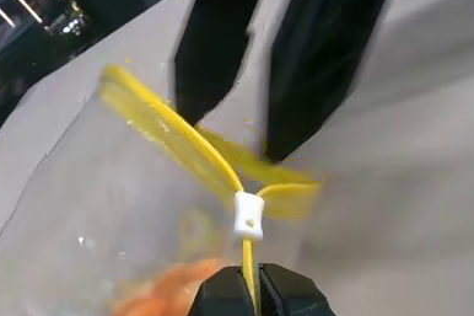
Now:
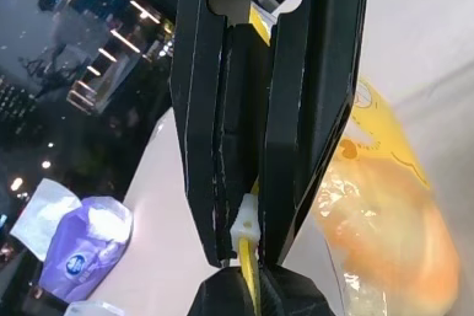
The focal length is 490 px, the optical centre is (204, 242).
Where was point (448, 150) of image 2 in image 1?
hidden
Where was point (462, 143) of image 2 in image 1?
hidden
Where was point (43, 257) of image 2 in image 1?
out of view
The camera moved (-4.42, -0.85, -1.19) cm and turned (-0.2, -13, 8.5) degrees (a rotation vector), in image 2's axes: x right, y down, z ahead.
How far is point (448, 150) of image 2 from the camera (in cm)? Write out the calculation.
Match in image 1: hidden, so can't triangulate
Depth by eye ≈ 23.6 cm
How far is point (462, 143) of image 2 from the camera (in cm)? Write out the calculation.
Match in image 1: hidden, so can't triangulate
Depth by eye ≈ 23.2 cm
